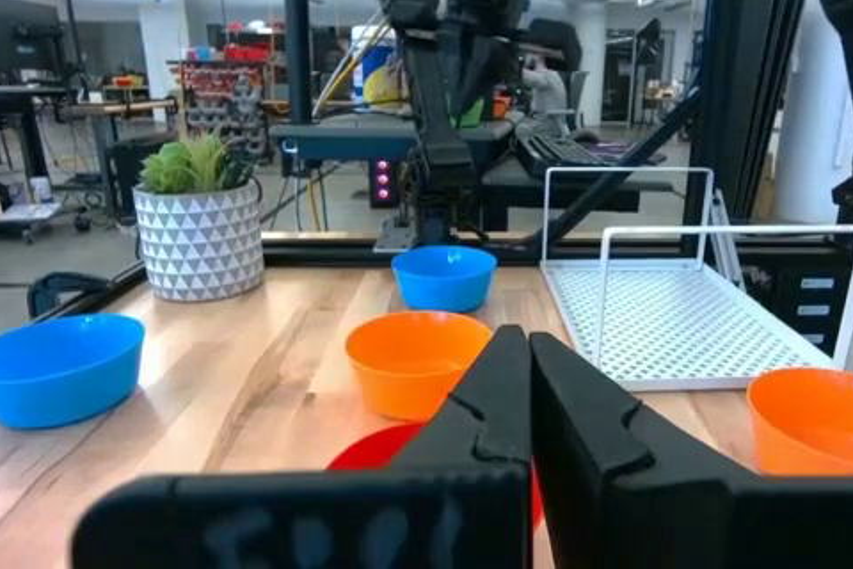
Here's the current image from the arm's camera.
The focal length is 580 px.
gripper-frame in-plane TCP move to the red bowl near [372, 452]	Left: 7.4 cm, then down: 16.5 cm
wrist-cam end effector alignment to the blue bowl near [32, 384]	Left: 32.4 cm, then down: 16.6 cm
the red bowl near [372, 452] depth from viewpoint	33.2 cm
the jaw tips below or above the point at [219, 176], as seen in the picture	Below
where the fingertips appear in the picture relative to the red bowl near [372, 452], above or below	Above
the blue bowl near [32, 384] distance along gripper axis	24.4 cm
